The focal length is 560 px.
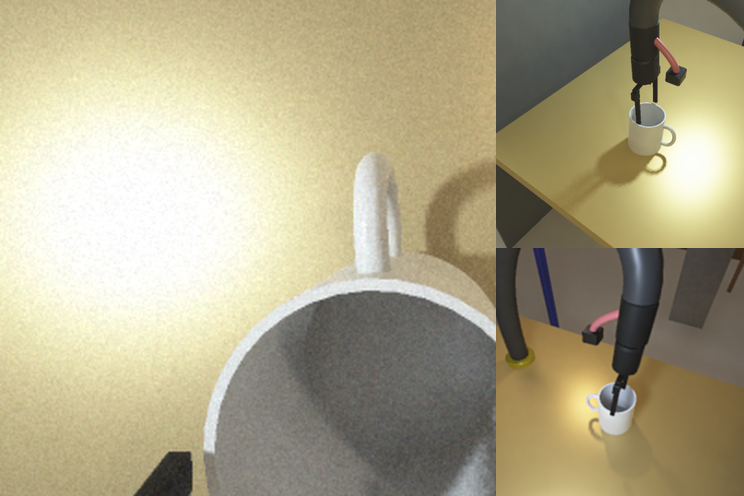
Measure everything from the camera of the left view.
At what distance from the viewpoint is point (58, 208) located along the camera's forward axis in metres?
0.29

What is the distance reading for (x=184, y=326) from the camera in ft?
0.89

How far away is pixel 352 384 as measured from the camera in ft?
0.79

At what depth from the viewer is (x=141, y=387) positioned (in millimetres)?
278
